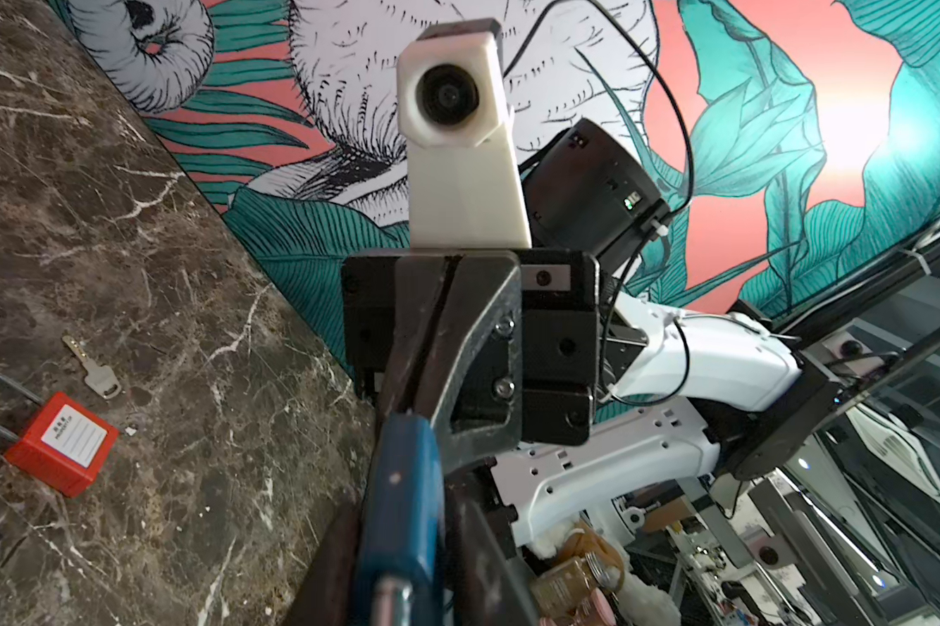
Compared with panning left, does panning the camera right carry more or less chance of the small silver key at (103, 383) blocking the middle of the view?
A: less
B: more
A
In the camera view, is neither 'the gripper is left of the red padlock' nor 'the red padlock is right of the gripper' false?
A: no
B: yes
A
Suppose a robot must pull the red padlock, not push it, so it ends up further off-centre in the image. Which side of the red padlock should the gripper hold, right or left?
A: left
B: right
A
